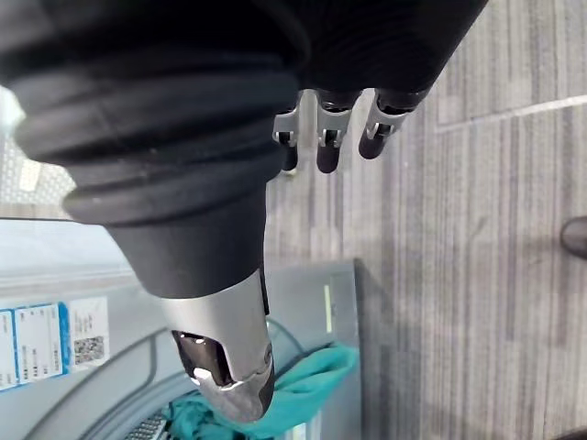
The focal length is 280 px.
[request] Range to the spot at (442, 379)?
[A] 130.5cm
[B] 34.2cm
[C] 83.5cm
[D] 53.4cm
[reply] [D]
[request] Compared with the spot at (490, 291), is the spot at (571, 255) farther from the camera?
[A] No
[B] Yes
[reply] [A]
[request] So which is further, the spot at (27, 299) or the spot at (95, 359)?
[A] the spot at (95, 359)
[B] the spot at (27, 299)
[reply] [A]
